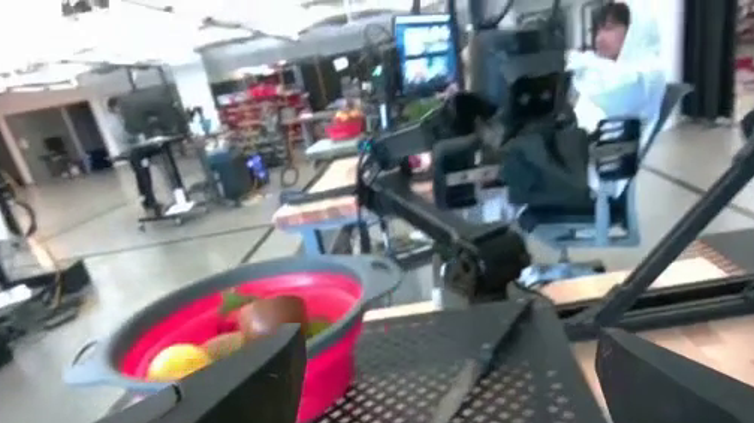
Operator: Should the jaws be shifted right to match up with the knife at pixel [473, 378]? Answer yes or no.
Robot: yes
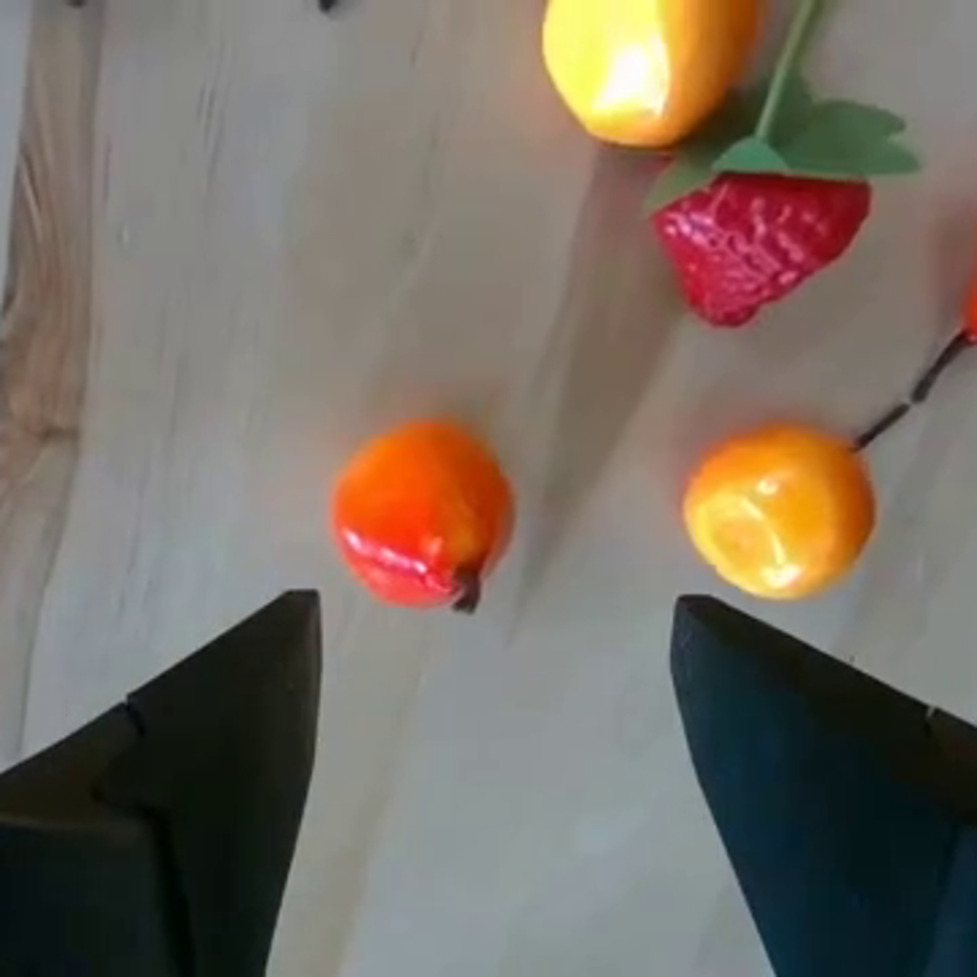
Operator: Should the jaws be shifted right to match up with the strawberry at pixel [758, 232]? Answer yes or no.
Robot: yes
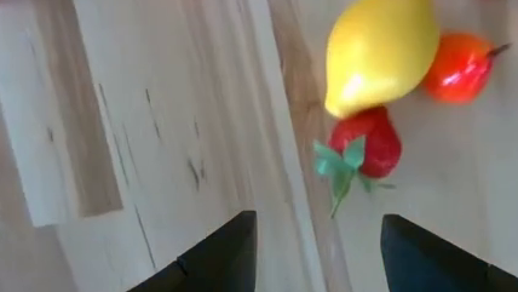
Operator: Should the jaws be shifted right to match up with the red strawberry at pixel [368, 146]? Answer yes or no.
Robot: yes
